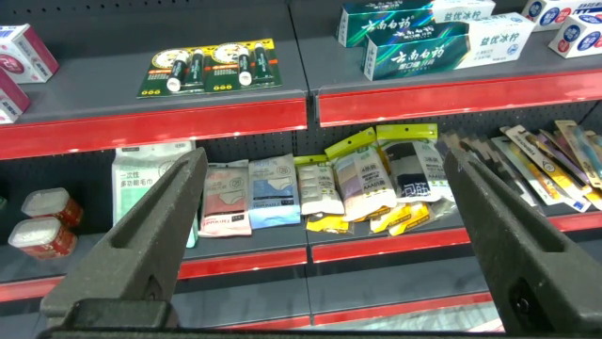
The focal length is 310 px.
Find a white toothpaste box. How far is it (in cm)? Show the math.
Location: (28, 61)
Edge pixels: (29, 25), (29, 82)
Span in the image = 82 - 25 = 57 px
Physical span ≈ 7.0 cm
Depth = focal length · physical span / span in the image = 310 · 7.0 / 57 = 38.1 cm
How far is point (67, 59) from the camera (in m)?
0.458
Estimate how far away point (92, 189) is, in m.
0.813
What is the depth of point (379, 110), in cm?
39.4
